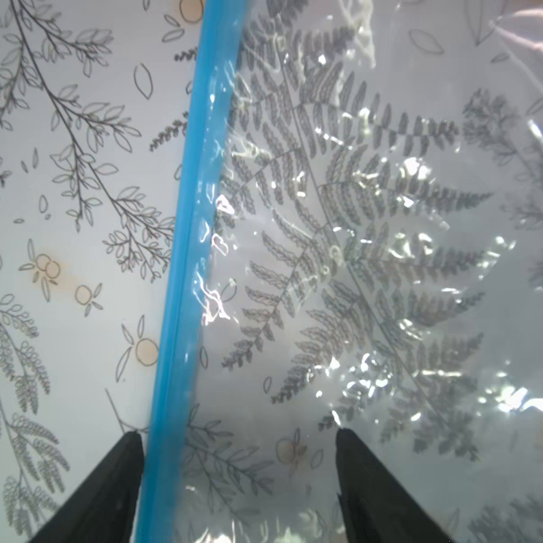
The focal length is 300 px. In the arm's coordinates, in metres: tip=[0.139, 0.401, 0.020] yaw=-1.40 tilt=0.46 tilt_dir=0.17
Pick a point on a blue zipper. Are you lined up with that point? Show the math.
Blue zipper: pixel (185, 264)
Spot straight below the gripper: (236, 431)
Error right in the picture ≈ -0.017 m
Error up in the picture ≈ 0.054 m
Picture right, in the arm's axes = (cos(yaw), sin(yaw)) = (cos(-1.40), sin(-1.40)) = (0.170, -0.985)
Picture up, in the arm's axes = (-sin(yaw), cos(yaw)) = (0.985, 0.170)
Move = error right × picture right + error up × picture up = -0.017 × (0.170, -0.985) + 0.054 × (0.985, 0.170) = (0.050, 0.026) m
New position = tip + move = (0.139, 0.401) + (0.050, 0.026) = (0.189, 0.427) m
Distance to move = √(0.050² + 0.026²) = 0.056 m
Lined up (within 0.02 m)? 0.056 ≥ 0.02, so no
